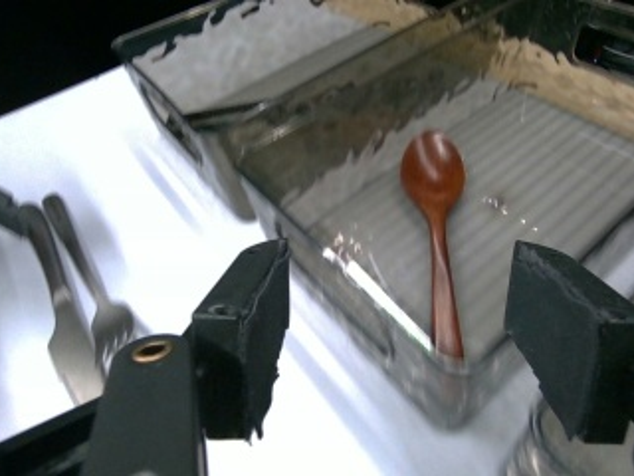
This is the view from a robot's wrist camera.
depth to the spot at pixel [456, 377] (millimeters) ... 134
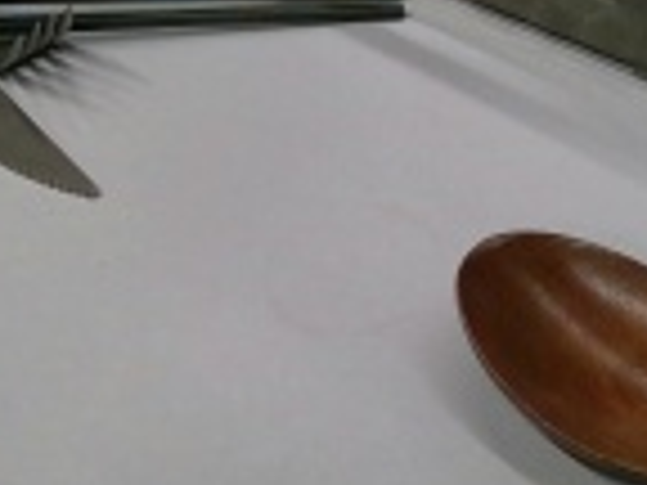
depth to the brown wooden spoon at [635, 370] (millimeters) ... 168
